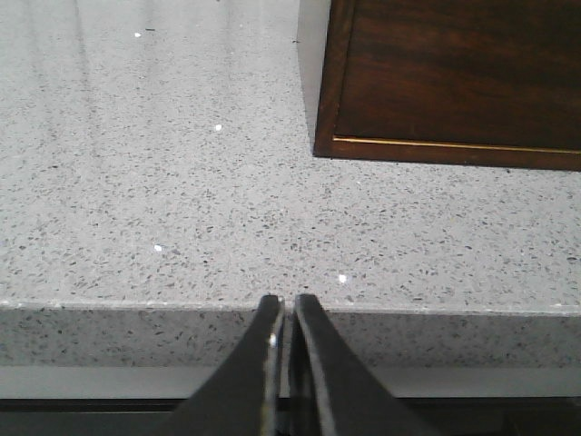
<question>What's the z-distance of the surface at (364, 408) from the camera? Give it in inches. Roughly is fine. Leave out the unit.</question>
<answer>3</answer>
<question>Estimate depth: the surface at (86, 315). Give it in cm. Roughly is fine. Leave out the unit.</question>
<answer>18</answer>
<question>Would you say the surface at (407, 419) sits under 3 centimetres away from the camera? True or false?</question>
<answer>False.</answer>
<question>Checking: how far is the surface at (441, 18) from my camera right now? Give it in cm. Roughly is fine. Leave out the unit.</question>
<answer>24</answer>
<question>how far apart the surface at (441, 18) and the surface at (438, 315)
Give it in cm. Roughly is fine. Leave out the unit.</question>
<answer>15</answer>
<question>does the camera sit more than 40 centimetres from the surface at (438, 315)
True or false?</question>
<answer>False.</answer>
